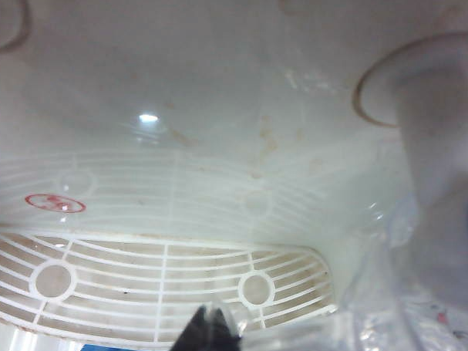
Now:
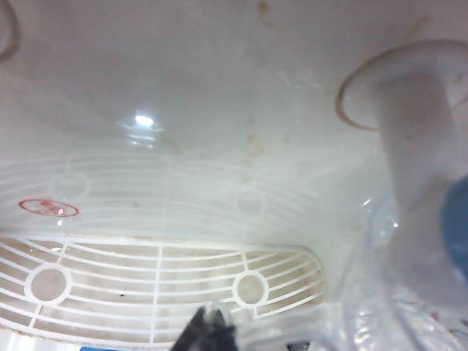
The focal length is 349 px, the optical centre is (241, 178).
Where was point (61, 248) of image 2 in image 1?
[66, 244]
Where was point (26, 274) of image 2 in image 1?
[31, 270]
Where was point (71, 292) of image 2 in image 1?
[76, 289]
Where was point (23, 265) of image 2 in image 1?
[28, 261]
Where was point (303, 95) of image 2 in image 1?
[319, 89]
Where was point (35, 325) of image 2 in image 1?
[39, 322]
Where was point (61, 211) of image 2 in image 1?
[65, 208]
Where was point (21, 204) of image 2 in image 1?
[27, 199]
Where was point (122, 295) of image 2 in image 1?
[126, 293]
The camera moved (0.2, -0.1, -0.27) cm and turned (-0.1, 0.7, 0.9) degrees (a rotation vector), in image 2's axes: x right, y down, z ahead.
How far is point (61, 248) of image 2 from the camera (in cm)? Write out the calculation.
In image 1: (66, 244)
Lens distortion: small
With the camera's turn undone = (66, 244) rotated by (0.1, -0.7, -0.9) degrees = (62, 247)
Parallax in x = 62 - 61 = 1 px, too small to triangulate
Depth ≈ 21.5 cm
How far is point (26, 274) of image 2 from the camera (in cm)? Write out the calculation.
In image 1: (31, 270)
Lens distortion: small
With the camera's turn undone = (31, 270) rotated by (0.1, -0.7, -0.9) degrees = (27, 273)
Parallax in x = 27 - 26 = 1 px, too small to triangulate
Depth ≈ 20.6 cm
